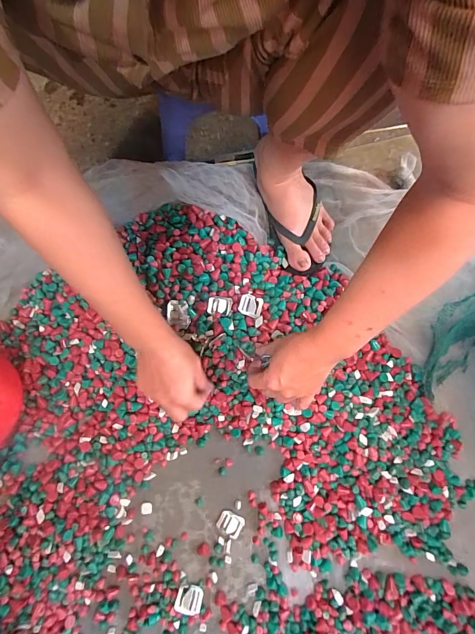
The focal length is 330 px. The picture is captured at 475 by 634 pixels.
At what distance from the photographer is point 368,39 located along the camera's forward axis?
211mm

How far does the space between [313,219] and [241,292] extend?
6.29 inches

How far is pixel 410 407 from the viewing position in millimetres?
502

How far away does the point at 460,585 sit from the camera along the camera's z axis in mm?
487

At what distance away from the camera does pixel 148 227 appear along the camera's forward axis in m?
0.518

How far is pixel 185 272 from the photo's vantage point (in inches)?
18.64

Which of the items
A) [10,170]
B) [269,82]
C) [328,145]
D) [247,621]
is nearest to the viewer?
[10,170]

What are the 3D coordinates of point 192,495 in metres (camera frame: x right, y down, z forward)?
(-0.067, 0.260, 0.483)

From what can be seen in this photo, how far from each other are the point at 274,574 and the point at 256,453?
159mm

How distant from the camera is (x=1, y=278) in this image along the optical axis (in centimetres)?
46.0

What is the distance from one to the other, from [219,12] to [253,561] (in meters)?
0.601

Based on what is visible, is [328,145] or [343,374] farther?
[343,374]

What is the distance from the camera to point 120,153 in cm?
70.2

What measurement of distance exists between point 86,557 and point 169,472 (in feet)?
0.506

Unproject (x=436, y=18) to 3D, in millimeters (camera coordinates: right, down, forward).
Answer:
(90, -135, 149)

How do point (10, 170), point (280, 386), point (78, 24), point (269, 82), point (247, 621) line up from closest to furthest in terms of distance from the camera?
point (78, 24)
point (10, 170)
point (269, 82)
point (280, 386)
point (247, 621)

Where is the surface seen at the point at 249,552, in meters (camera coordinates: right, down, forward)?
(0.016, 0.333, 0.477)

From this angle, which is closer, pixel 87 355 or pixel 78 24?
pixel 78 24

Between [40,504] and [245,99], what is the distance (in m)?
0.586

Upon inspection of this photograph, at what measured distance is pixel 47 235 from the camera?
28.6 cm

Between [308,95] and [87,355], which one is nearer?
[308,95]

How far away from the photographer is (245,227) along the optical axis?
0.512 m

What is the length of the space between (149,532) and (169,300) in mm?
333
